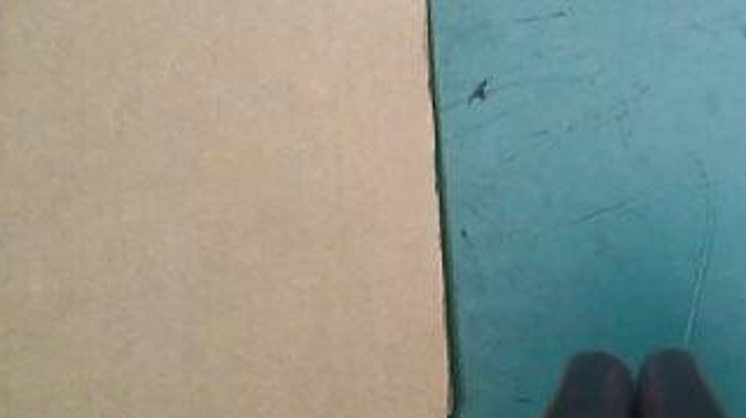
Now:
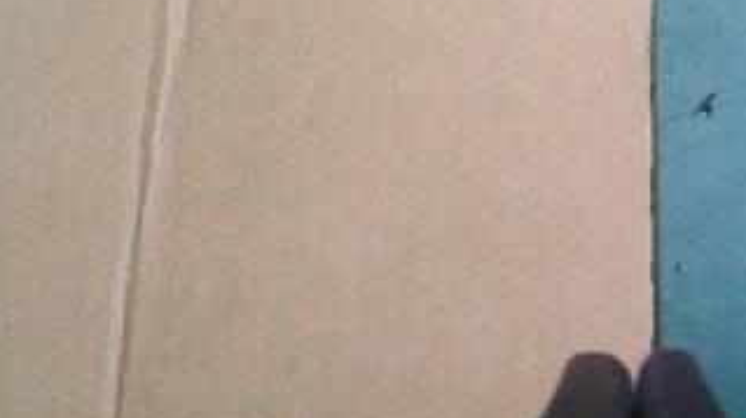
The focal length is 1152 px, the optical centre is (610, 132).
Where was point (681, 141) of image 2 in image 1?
[460, 124]
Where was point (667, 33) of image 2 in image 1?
[441, 30]
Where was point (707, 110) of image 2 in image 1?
[481, 96]
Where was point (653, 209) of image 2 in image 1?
[439, 185]
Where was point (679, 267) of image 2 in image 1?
[464, 233]
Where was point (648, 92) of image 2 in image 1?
[428, 83]
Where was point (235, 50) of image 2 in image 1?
[43, 69]
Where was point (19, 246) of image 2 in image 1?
out of view
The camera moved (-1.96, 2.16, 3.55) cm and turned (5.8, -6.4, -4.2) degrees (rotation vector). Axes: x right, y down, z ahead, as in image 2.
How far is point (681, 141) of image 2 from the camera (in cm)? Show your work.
In image 1: (460, 124)
Lens distortion: small
Without the rotation = (460, 124) rotated by (-5.8, 6.4, 4.2) degrees = (586, 234)
Parallax in x = 586 - 681 = -95 px
Pixels from centre = 586 - 610 = -24 px
Depth = (focal length * move right - pixels from centre * move ahead) / parallax = (1152 * (-1.96) - (-24) * 3.55) / (-95) = (-2257.92 - (-85.2)) / (-95) = -2172.72 / (-95) = 22.9 cm
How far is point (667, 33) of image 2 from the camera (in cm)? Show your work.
In image 1: (441, 30)
Lens distortion: small
Without the rotation = (441, 30) rotated by (-5.8, 6.4, 4.2) degrees = (575, 140)
Parallax in y = 140 - 33 = 107 px
Pixels from centre = 140 - 132 = 8 px
Depth = (focal length * move down - pixels from centre * move ahead) / parallax = (1152 * 2.16 - 8 * 3.55) / 107 = (2488.32 - 28.4) / 107 = 2459.92 / 107 = 23.0 cm
